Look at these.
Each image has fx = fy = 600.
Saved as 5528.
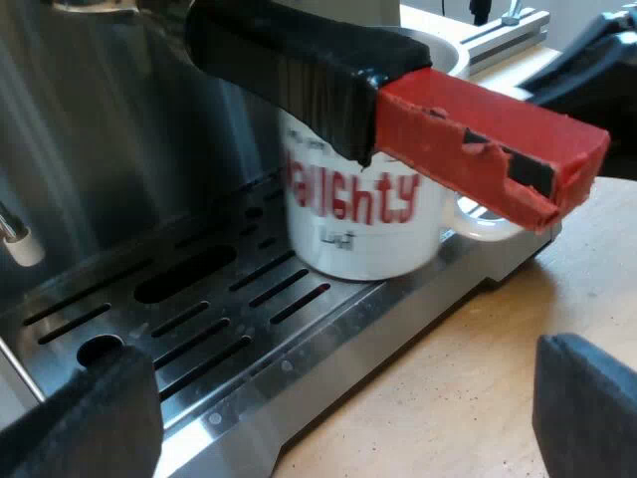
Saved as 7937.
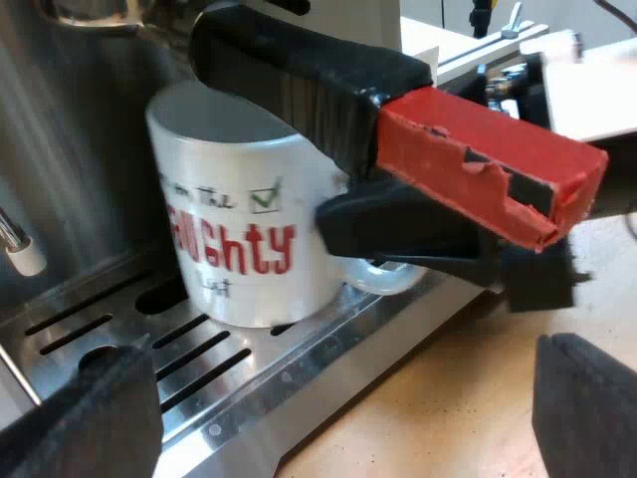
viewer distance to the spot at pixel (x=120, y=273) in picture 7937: 30.3 cm
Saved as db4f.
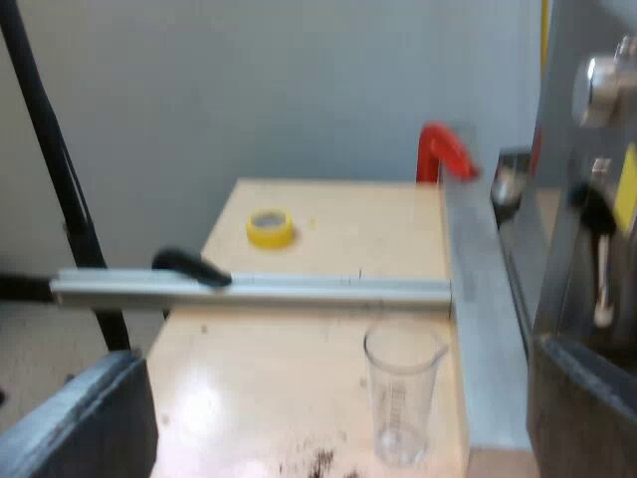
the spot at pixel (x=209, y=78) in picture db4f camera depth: 109.9 cm
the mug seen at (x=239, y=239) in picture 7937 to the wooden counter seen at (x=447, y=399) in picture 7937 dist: 14.3 cm
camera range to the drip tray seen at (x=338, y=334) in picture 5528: 27.0 cm
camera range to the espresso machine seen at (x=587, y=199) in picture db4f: 41.1 cm
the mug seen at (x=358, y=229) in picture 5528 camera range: 26.8 cm
